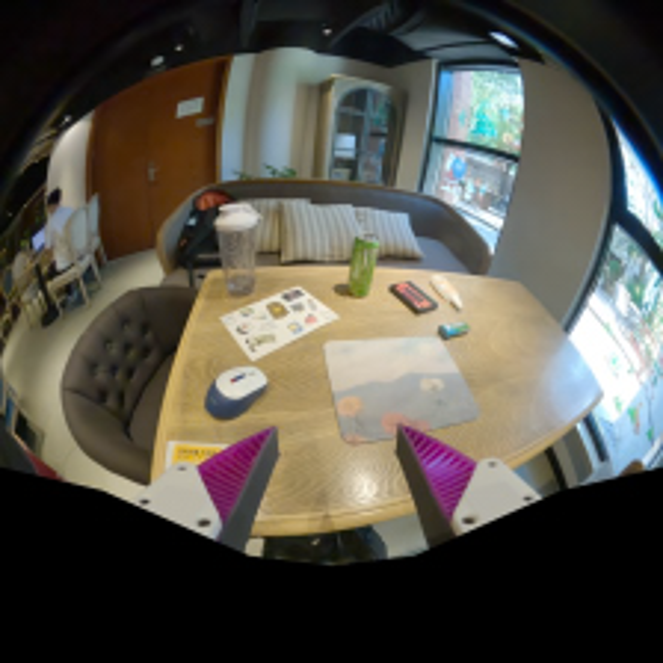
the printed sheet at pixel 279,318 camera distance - 0.545 metres
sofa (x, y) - 330,193
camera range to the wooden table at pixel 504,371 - 0.480 metres
